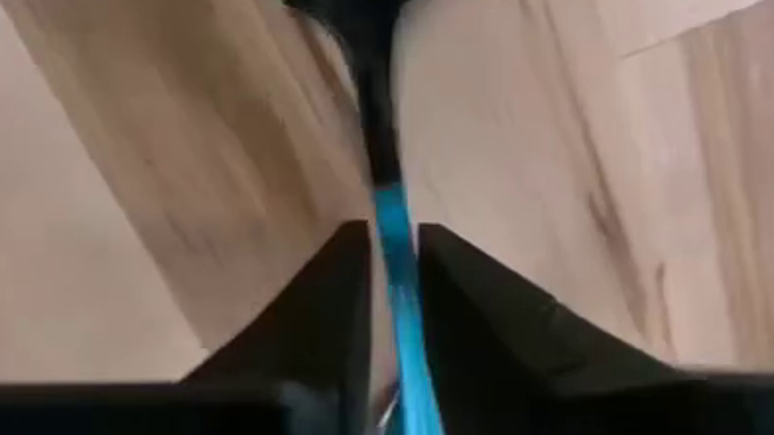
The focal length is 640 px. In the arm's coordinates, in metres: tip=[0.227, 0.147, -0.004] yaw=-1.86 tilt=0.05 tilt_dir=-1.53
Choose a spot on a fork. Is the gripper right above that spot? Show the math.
Fork: pixel (381, 77)
Spot straight below the gripper: (395, 224)
Gap right in the picture ≈ -0.003 m
Gap up in the picture ≈ 0.029 m
Picture right, in the arm's axes = (cos(yaw), sin(yaw)) = (cos(-1.86), sin(-1.86)) = (-0.285, -0.958)
Picture up, in the arm's axes = (-sin(yaw), cos(yaw)) = (0.958, -0.285)
Move = gap right · picture right + gap up · picture up = -0.003 · (-0.285, -0.958) + 0.029 · (0.958, -0.285) = (0.029, -0.005) m
Goal = tip + move = (0.227, 0.147) + (0.029, -0.005) = (0.256, 0.142) m
Length of the move = √(0.029² + (-0.005)²) = 0.029 m
Lined up (within 0.02 m)? 0.029 ≥ 0.02, so no
